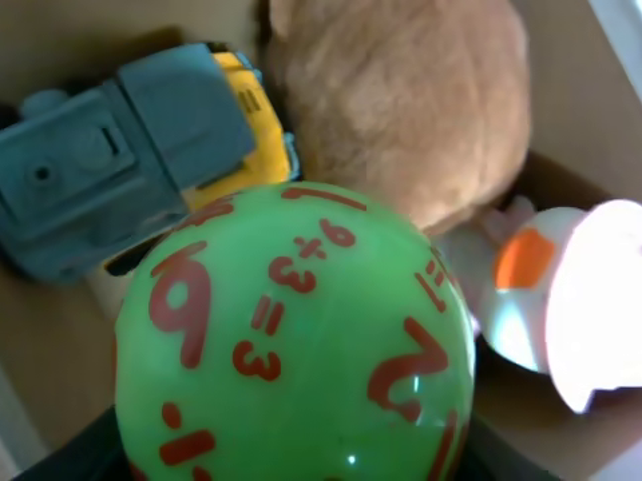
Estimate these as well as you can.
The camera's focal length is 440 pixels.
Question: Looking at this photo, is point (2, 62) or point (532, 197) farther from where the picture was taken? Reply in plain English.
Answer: I think point (532, 197).

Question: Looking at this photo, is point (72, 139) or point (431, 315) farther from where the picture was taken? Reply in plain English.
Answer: I think point (72, 139).

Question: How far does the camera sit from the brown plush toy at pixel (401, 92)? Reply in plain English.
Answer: 12.3 cm, roughly.

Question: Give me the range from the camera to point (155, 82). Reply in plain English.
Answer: Approximately 12.1 cm.

